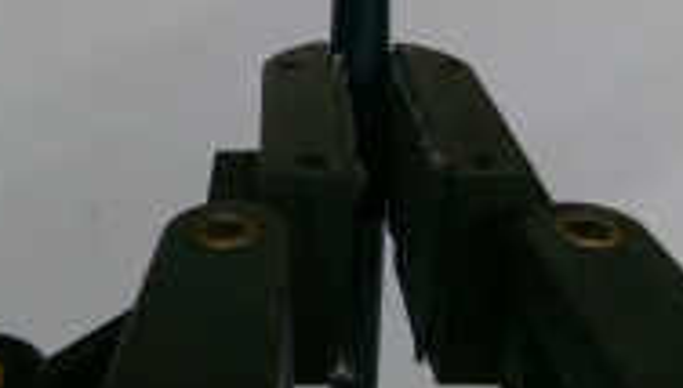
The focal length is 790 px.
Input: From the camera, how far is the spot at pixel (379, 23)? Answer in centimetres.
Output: 8.9
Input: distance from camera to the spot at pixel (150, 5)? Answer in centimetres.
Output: 21.7
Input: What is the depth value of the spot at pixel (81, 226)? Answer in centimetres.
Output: 19.8
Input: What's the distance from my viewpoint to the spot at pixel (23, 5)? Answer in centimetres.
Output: 21.2
